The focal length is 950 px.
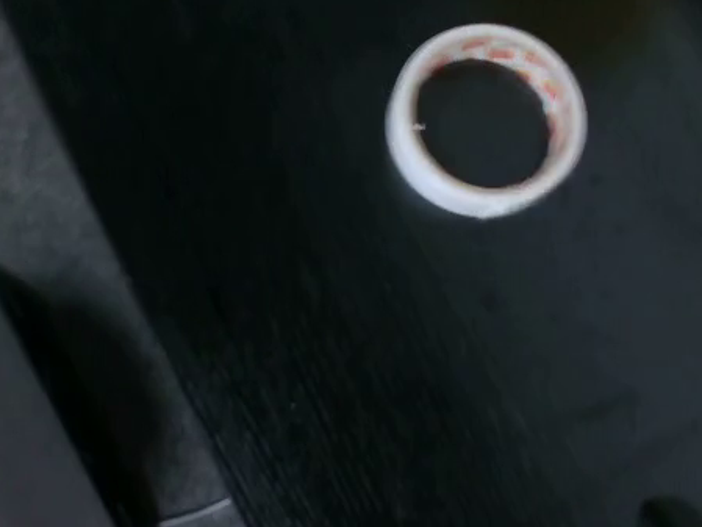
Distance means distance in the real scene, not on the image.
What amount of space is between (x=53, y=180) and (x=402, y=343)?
810 mm

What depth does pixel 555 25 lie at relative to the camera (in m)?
0.505

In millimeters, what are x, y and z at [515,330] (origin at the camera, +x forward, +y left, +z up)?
(461, -80, -33)

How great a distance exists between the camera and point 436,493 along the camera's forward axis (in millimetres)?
436

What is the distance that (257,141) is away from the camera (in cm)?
46.5

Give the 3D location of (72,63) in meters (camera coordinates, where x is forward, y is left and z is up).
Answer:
(0.461, 0.134, 0.096)

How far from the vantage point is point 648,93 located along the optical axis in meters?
0.503

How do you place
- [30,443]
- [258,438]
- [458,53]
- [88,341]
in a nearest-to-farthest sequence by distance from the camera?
[258,438] < [458,53] < [30,443] < [88,341]

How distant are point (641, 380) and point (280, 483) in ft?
0.599

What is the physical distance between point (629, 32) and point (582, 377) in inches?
7.32

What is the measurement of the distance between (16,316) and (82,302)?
2.96 inches

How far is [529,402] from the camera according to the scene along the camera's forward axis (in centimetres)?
45.3

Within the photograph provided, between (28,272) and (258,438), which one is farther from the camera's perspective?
(28,272)

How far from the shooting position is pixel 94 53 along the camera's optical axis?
0.464 meters

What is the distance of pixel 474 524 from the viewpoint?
0.434m

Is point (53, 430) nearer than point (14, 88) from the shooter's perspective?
Yes

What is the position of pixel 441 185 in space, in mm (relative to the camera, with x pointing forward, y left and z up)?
(462, -44, 38)

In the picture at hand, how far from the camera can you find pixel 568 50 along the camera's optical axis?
1.649 feet

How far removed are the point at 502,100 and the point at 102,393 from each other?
74.6cm

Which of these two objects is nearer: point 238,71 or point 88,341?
point 238,71

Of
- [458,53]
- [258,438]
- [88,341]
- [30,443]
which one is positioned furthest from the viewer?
[88,341]

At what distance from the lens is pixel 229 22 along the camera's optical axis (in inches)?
18.81

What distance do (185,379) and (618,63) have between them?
0.903 ft
